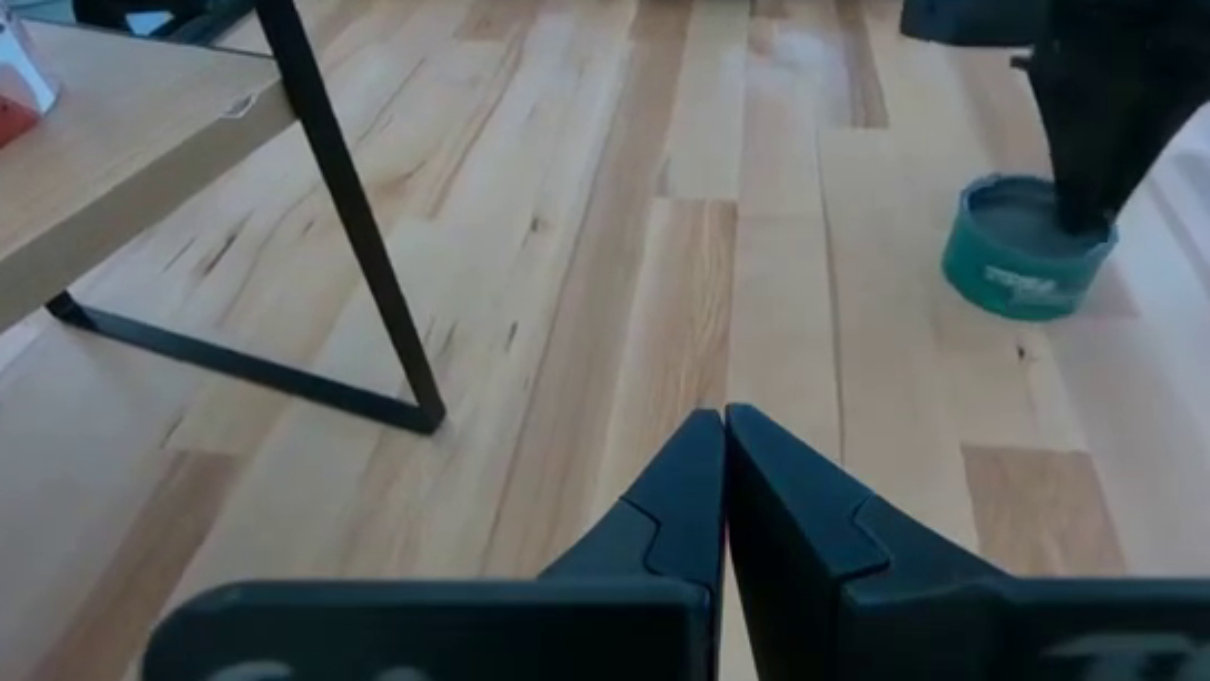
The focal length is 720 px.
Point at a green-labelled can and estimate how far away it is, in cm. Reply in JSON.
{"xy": [1024, 268], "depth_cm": 29.6}
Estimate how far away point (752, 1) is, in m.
0.56
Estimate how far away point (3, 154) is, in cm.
14.9
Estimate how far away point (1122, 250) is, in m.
0.34
